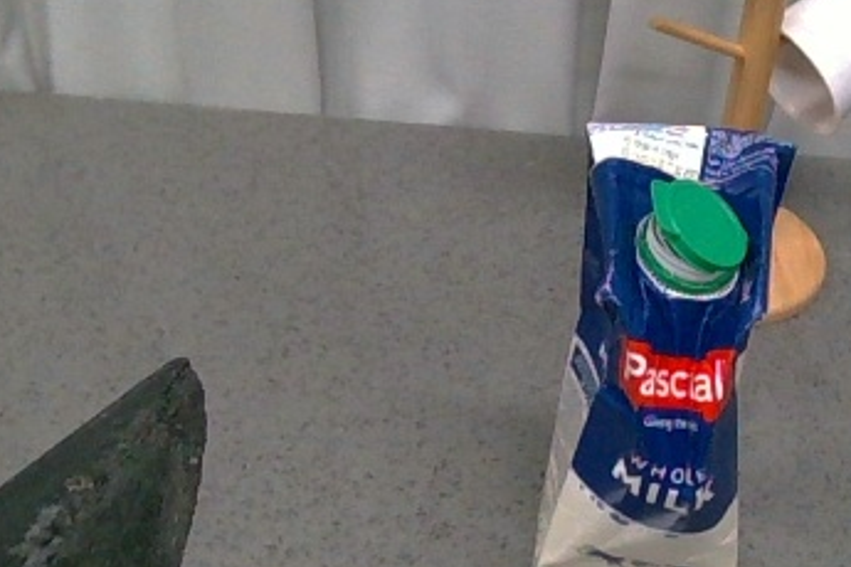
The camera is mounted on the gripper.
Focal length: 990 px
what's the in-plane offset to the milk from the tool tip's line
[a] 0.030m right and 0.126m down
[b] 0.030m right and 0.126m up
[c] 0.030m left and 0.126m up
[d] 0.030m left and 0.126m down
[a] 0.030m right and 0.126m down
